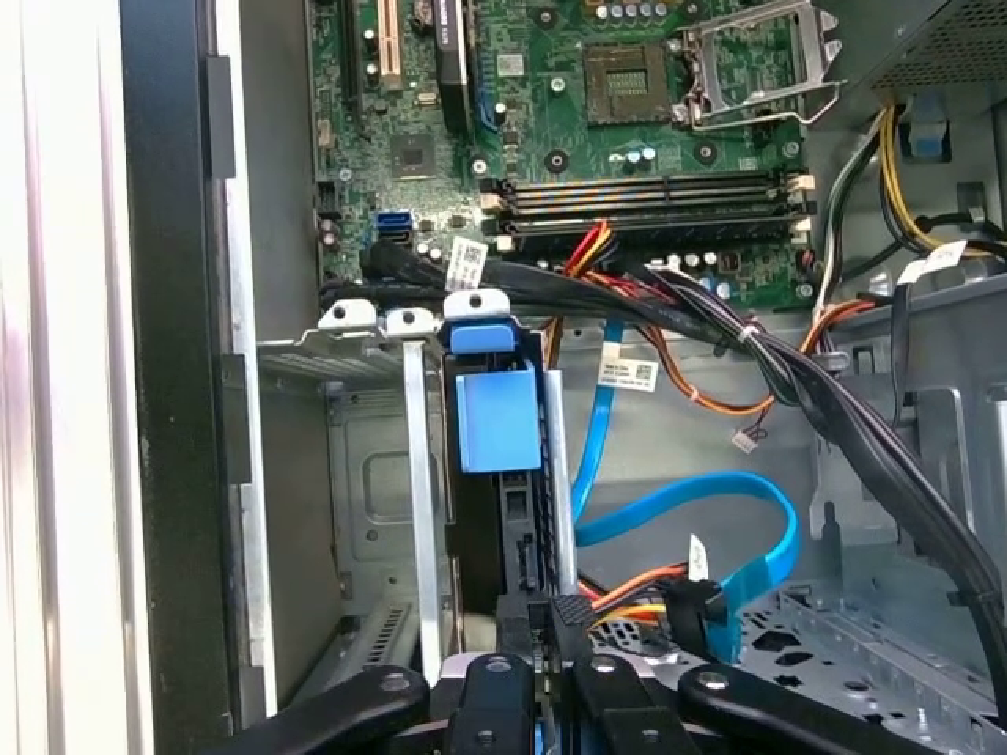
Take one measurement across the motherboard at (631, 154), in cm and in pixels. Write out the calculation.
True size ~ 24.4 cm
Endpoints: (315, 154), (803, 154)
Size in pixels = 803 - 315 = 488 px
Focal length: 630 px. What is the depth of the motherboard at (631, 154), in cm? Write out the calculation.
Depth = focal length * true size / size in pixels = 630 * 24.4 / 488 = 31.5 cm
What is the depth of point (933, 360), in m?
0.231
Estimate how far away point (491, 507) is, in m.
0.168
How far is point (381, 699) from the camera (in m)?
0.100
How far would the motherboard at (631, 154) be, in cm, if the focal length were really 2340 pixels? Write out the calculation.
Depth = focal length * true size / size in pixels = 2340 * 24.4 / 488 = 117.0 cm
